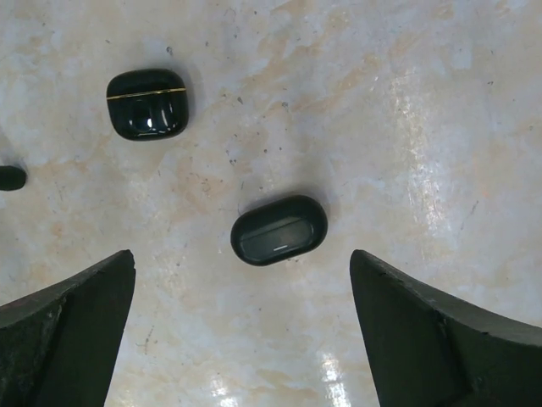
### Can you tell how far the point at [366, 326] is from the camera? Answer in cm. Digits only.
13.0

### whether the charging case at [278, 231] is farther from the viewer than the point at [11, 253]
no

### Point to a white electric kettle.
not visible

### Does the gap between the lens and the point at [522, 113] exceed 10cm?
yes

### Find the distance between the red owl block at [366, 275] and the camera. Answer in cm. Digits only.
not in frame

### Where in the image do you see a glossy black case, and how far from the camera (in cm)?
[146, 103], 22.5cm

